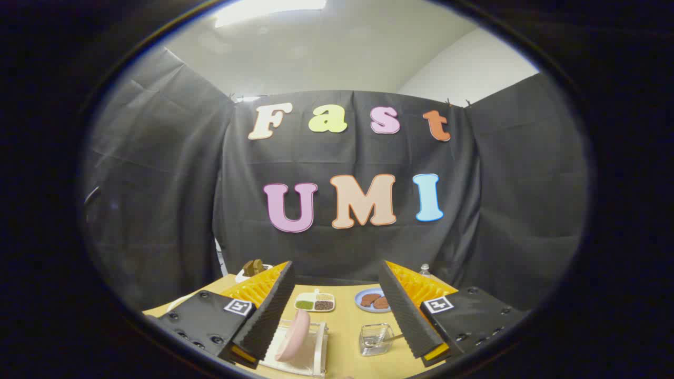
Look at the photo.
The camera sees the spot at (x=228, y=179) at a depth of 0.924 m.
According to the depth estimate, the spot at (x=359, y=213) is 0.935 m from the camera.
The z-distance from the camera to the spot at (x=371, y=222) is 0.927 m.
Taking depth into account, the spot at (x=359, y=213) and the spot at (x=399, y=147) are 0.546 m apart.
